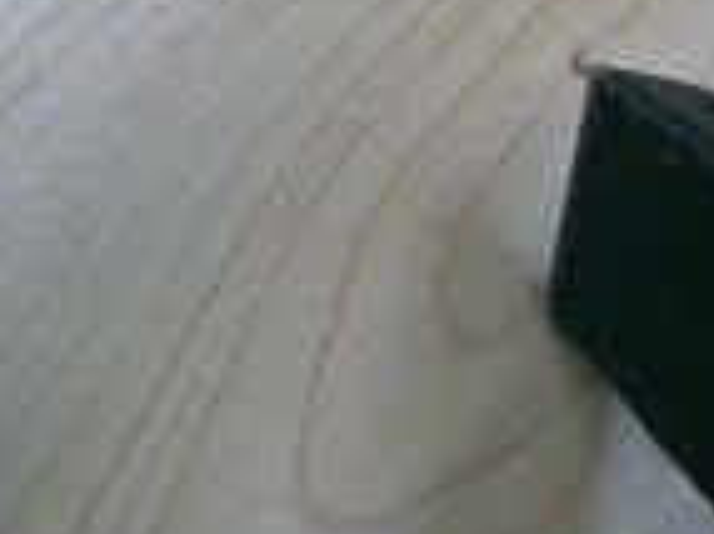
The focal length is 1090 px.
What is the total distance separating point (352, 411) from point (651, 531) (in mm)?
28

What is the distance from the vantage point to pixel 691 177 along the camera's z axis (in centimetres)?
8.7

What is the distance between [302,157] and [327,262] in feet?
0.037

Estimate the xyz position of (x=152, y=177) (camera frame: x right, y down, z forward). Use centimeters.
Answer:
(-2.0, -0.9, 10.7)

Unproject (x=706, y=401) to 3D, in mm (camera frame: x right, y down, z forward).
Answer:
(24, 9, 88)

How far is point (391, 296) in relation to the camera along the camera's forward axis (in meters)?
0.110

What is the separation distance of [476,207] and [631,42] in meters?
0.028

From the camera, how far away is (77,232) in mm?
103

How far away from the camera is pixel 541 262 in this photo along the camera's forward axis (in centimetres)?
11.5

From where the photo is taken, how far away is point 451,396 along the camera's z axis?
0.108 metres

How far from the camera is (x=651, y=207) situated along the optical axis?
0.301 ft

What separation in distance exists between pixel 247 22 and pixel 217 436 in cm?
4.4

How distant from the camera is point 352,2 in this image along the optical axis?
119mm

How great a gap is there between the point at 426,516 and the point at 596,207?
31 mm

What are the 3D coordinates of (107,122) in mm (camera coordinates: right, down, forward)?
(-25, -15, 108)

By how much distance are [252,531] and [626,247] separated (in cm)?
4.0

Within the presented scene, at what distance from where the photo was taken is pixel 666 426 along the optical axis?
9.2 cm

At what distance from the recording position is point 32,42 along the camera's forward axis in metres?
0.109
